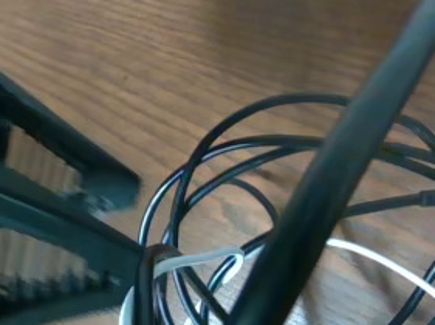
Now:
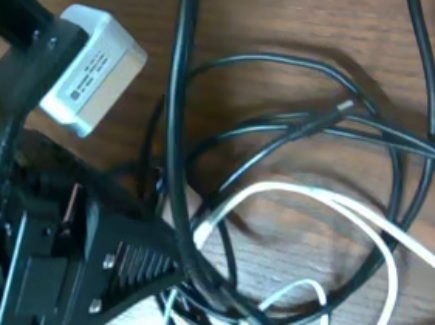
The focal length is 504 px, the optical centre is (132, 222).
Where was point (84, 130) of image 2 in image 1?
moved
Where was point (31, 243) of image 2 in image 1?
moved
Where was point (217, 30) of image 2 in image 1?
out of view
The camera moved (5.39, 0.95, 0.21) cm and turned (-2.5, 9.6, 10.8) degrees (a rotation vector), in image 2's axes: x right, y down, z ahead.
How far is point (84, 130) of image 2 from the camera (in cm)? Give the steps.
In image 1: it moved, so can't triangulate
Estimated depth ≈ 19.4 cm
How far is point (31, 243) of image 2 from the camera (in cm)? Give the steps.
In image 1: it moved, so can't triangulate
Estimated depth ≈ 18.1 cm
